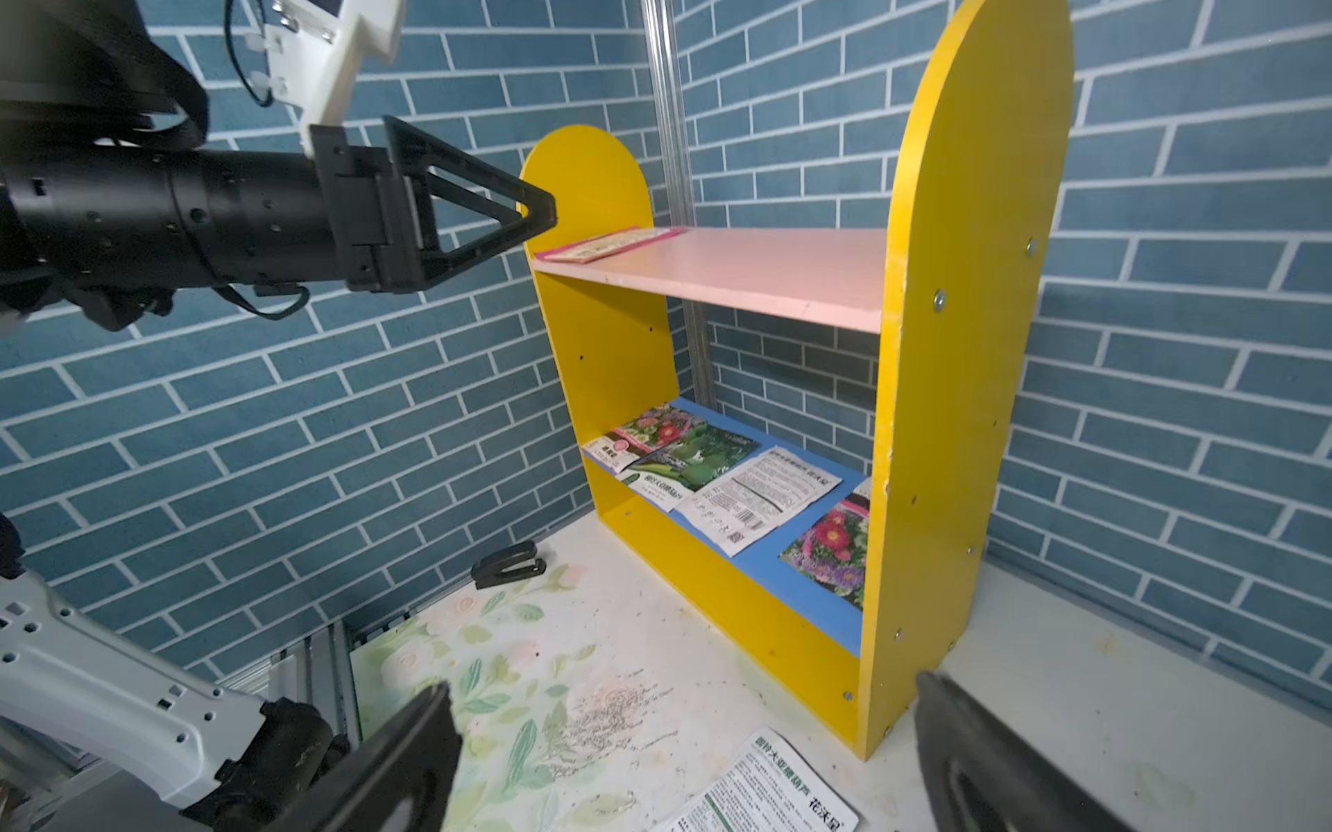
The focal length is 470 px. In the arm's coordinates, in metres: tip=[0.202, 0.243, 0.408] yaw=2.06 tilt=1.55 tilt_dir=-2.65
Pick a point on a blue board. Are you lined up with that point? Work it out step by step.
Blue board: at (816, 604)
Spot straight below the gripper: below the picture
Gap right in the picture ≈ 0.095 m
Gap up in the picture ≈ 0.250 m
Picture right, in the arm's axes = (cos(yaw), sin(yaw)) = (cos(2.06), sin(2.06)) = (-0.470, 0.883)
Picture up, in the arm's axes = (-sin(yaw), cos(yaw)) = (-0.883, -0.470)
Move = gap right × picture right + gap up × picture up = 0.095 × (-0.470, 0.883) + 0.250 × (-0.883, -0.470) = (-0.265, -0.034) m
Target = tip + move = (0.202, 0.243) + (-0.265, -0.034) = (-0.063, 0.209) m
Distance to move = √((-0.265)² + (-0.034)²) = 0.267 m
Lined up (within 0.02 m)? 0.267 ≥ 0.02, so no
